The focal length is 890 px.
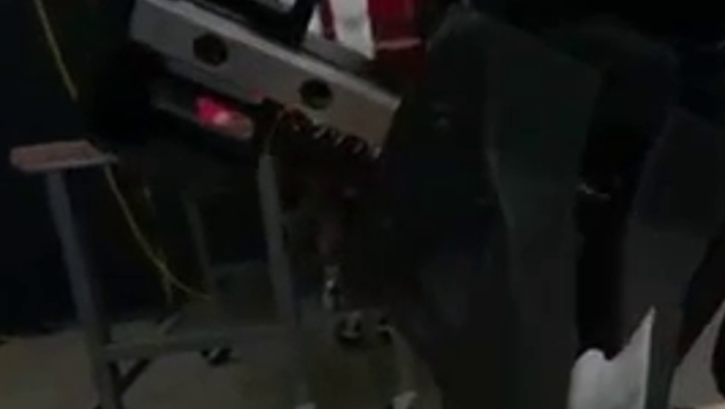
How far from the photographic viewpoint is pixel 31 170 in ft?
8.60

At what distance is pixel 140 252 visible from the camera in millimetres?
3667

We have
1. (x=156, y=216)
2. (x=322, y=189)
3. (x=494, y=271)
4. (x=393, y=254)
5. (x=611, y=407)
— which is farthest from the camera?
(x=156, y=216)

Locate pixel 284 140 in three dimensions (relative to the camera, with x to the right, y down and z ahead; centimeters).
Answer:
(-1.5, -1.3, 19.2)

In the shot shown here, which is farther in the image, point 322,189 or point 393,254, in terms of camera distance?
point 322,189

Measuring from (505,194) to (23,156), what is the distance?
2.62 m

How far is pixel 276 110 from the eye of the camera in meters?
0.19

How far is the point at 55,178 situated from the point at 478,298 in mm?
2661

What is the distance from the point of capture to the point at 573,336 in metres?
0.12

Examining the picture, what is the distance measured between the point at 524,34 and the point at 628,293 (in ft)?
0.17

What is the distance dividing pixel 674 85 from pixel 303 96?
0.07 m

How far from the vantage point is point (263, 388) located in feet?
10.64

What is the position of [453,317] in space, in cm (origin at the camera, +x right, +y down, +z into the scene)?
(1.5, 1.9, 14.5)

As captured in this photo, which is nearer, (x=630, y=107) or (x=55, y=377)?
(x=630, y=107)

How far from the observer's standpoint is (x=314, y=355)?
3534 millimetres

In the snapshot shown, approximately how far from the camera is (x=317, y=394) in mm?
3090

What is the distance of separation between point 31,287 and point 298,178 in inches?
174.72

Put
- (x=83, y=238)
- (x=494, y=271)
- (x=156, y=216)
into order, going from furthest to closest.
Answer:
(x=156, y=216) > (x=83, y=238) > (x=494, y=271)

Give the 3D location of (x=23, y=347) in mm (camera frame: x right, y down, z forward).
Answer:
(-1551, 686, 4469)

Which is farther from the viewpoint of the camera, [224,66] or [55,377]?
[55,377]

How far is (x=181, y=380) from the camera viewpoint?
3.54 m

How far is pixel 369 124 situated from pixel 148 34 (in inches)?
1.73

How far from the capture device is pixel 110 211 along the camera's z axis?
3.68 metres
